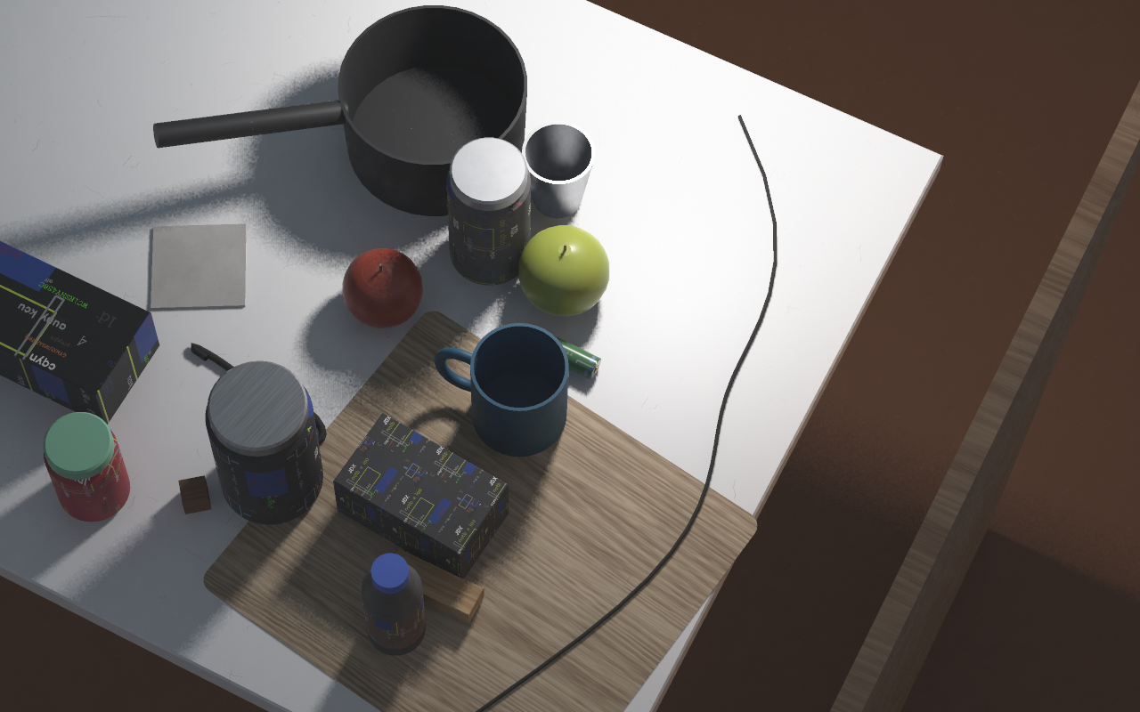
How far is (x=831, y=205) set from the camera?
239.0cm

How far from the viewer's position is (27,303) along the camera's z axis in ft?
7.399

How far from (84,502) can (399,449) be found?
0.269 m

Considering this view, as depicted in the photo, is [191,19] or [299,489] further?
[191,19]

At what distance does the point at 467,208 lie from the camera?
2231mm

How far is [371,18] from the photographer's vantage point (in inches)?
97.39

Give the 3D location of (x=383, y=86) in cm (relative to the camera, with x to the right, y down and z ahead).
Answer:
(-17.5, -25.2, 243.4)

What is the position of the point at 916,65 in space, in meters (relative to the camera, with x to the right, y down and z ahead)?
(0.442, -0.372, 3.323)

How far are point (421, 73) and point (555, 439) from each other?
0.400m

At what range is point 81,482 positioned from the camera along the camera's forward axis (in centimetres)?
215.8

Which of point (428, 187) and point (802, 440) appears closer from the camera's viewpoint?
point (428, 187)

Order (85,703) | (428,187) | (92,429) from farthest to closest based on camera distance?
1. (85,703)
2. (428,187)
3. (92,429)

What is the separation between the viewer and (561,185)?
230.8 centimetres

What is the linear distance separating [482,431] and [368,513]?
0.422 ft

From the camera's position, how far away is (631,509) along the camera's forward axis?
224.7 centimetres

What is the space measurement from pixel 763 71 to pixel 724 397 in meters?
1.101

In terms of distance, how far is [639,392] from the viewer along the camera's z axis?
229.9cm
